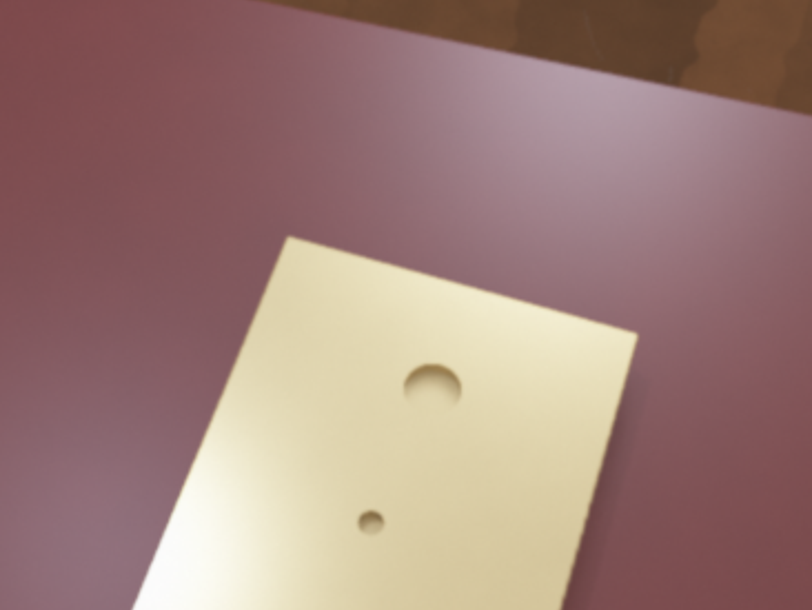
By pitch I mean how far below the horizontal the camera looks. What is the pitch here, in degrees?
60°
